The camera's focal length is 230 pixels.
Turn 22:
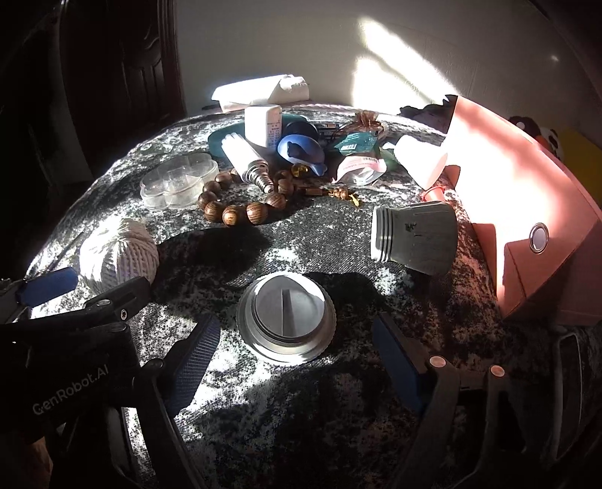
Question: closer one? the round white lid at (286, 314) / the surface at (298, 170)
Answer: The round white lid at (286, 314)

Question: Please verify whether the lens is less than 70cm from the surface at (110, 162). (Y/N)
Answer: Y

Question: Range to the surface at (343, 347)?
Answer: 14.1cm

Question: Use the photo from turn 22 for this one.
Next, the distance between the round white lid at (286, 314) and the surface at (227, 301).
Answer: 5.4cm

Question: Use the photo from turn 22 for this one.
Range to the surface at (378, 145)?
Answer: 27.0cm

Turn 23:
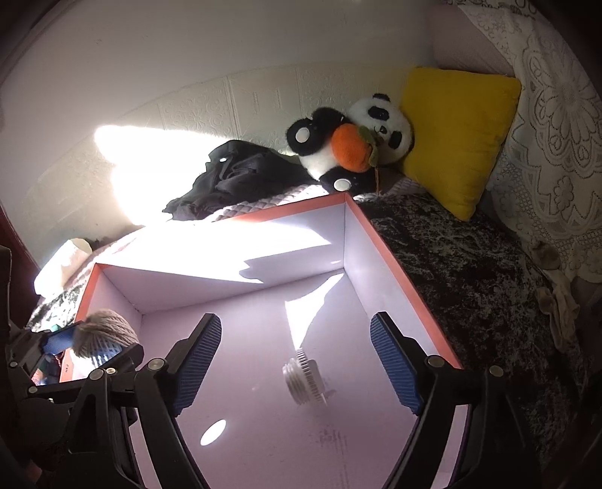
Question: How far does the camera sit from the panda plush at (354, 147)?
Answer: 40.6cm

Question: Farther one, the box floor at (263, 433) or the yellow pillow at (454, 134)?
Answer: The yellow pillow

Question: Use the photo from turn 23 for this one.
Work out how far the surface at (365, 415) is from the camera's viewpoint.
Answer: 18.9cm

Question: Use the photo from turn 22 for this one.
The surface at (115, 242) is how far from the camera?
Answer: 13.0cm

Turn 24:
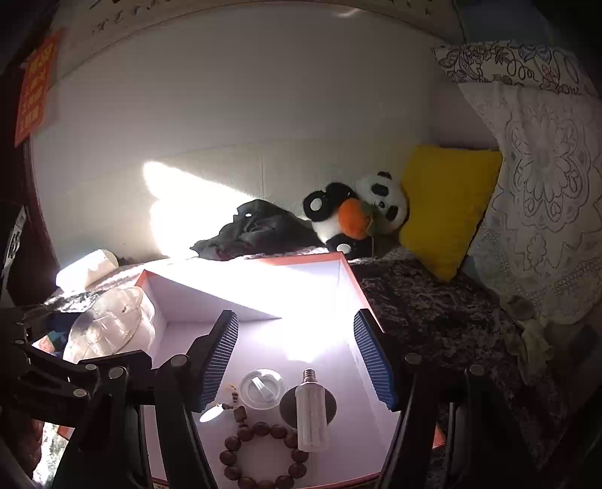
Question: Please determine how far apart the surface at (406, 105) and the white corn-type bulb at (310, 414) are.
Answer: 90.6cm

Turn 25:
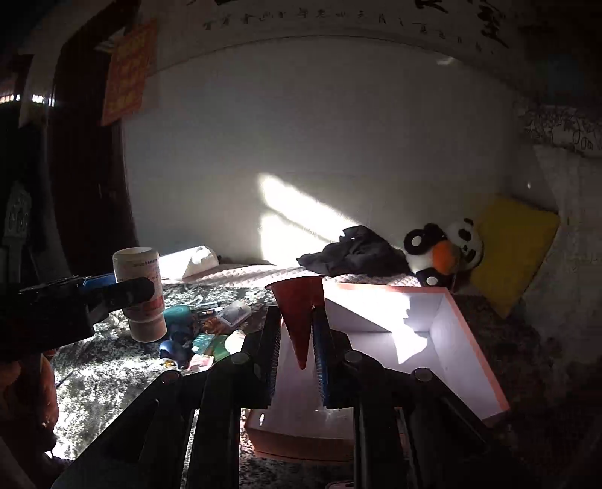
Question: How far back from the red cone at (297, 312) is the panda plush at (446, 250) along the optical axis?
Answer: 47.1cm

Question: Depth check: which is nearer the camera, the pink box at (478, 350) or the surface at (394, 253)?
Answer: The pink box at (478, 350)

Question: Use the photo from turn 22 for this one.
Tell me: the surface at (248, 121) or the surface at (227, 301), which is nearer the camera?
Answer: The surface at (227, 301)

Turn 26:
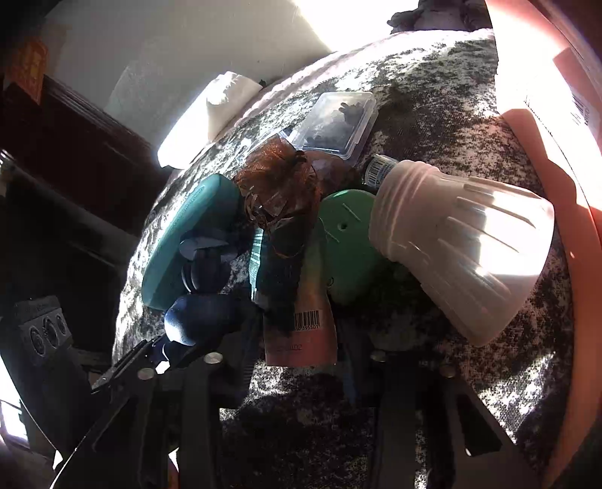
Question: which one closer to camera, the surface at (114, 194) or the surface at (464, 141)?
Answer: The surface at (464, 141)

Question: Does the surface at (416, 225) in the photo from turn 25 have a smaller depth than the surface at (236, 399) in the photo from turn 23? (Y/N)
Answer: N

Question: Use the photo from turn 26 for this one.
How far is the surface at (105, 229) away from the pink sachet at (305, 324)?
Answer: 183.6cm

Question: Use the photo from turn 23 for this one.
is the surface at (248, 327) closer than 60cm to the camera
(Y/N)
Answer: Y

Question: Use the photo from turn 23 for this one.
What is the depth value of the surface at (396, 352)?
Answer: 8.2cm

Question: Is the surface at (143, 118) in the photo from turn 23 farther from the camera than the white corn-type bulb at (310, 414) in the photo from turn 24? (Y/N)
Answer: Y

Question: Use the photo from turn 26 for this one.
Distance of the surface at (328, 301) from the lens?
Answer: 11.5cm

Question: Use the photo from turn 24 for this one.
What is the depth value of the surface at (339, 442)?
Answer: 20.8cm

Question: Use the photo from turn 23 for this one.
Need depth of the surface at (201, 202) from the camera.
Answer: 51.5cm

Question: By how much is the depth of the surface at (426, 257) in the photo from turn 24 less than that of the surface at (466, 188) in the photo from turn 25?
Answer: 13.2cm

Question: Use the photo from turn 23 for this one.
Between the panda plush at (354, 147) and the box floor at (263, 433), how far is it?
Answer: 47.7cm

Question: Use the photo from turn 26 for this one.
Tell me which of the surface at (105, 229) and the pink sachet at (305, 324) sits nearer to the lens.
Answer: The pink sachet at (305, 324)

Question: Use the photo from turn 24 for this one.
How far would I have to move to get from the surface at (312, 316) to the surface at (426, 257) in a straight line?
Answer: 37.7cm

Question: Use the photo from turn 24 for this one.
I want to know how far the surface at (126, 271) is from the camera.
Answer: 60.7cm

